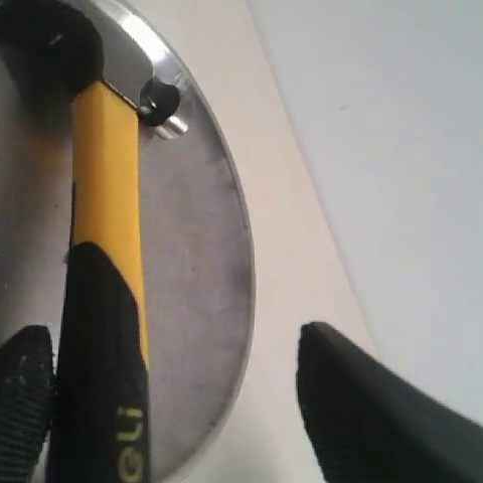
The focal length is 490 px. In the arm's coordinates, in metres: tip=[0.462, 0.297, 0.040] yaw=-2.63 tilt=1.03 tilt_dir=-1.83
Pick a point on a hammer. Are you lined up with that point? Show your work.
Hammer: at (75, 39)
Spot straight below the gripper: (178, 362)
Gap right in the picture ≈ -0.005 m
Gap up in the picture ≈ 0.110 m
Picture right, in the arm's axes = (cos(yaw), sin(yaw)) = (cos(-2.63), sin(-2.63)) = (-0.872, -0.490)
Picture up, in the arm's axes = (-sin(yaw), cos(yaw)) = (0.490, -0.872)
Move = gap right × picture right + gap up × picture up = -0.005 × (-0.872, -0.490) + 0.110 × (0.490, -0.872) = (0.058, -0.093) m
Goal = tip + move = (0.462, 0.297) + (0.058, -0.093) = (0.520, 0.204) m
Distance to move = √(0.058² + (-0.093)²) = 0.110 m
Lined up (within 0.02 m)? 0.110 ≥ 0.02, so no
